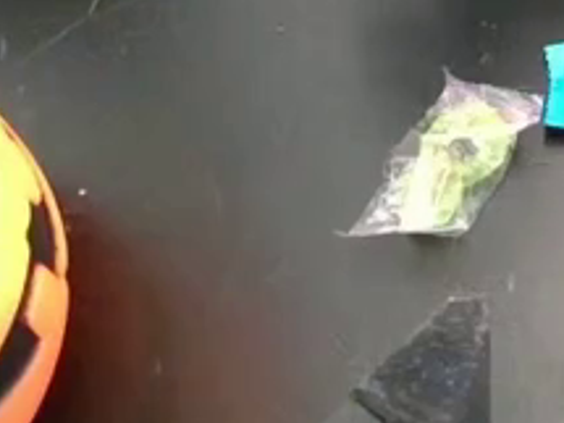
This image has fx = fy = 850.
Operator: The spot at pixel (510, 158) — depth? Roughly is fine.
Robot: 25 cm
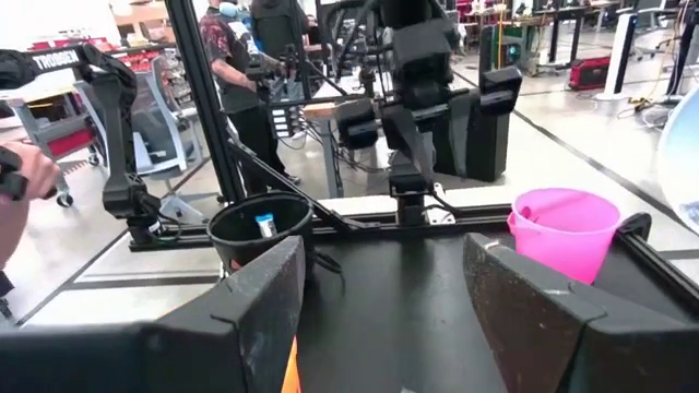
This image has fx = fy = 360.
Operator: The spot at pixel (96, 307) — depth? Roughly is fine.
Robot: 187 cm
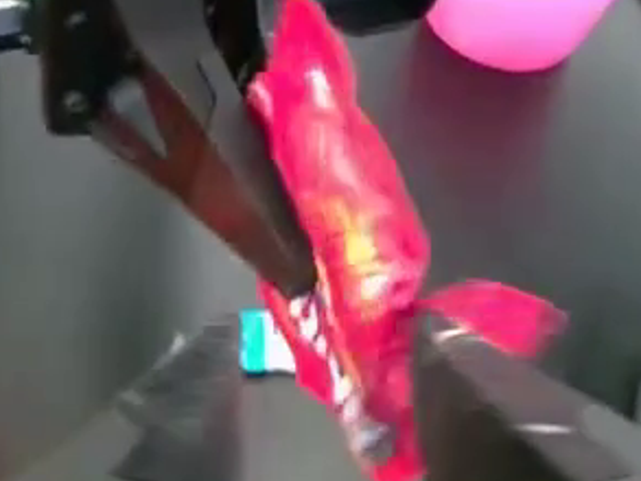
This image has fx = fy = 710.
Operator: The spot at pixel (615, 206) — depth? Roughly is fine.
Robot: 44 cm
